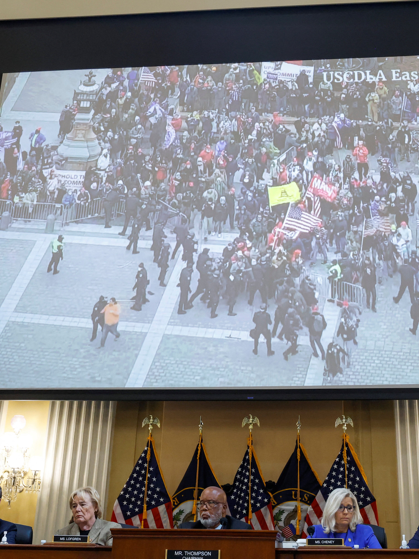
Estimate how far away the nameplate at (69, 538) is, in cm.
418.0
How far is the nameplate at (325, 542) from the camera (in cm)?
387.5
